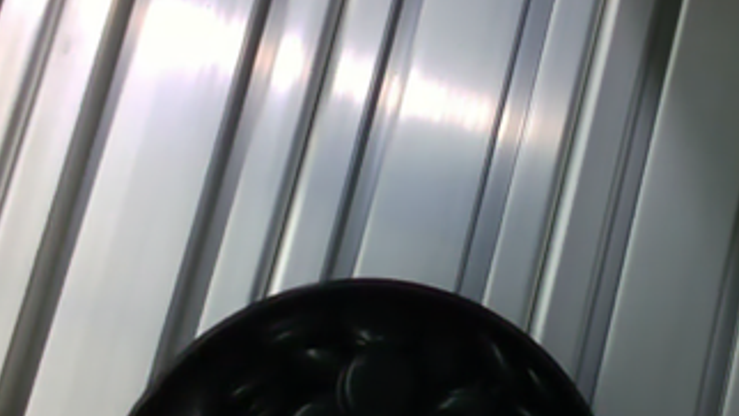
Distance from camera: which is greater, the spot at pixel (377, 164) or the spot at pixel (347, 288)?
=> the spot at pixel (377, 164)
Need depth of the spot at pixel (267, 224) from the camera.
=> 0.314 metres
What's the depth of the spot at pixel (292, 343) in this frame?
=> 0.263 metres
